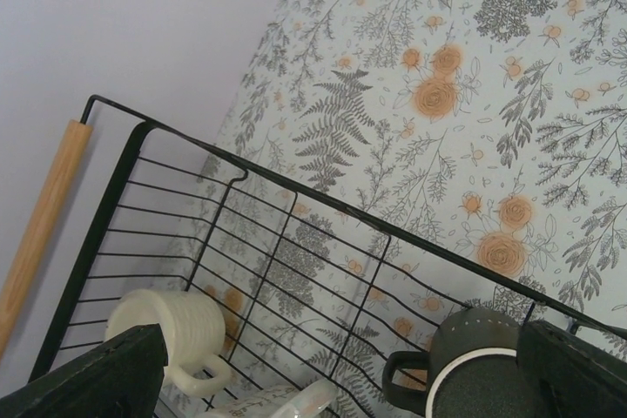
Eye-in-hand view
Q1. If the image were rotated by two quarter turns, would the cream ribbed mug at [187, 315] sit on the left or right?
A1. right

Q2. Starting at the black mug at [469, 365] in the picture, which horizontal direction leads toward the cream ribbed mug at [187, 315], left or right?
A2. left

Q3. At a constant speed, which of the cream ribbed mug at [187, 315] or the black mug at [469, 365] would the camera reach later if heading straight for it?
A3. the cream ribbed mug

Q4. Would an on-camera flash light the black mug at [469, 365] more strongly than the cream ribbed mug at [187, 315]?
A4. yes

